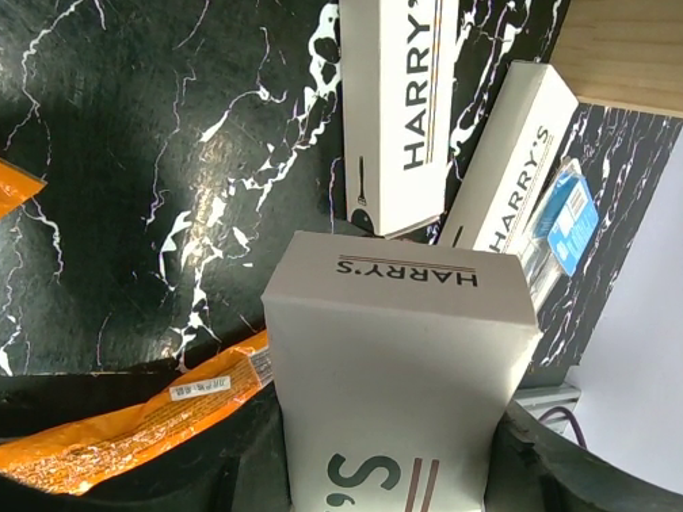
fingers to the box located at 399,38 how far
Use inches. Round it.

7 inches

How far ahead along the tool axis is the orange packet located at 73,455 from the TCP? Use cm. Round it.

2 centimetres

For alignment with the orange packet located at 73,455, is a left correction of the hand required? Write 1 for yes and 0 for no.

1

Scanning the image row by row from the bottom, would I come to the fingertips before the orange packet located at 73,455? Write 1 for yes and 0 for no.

0

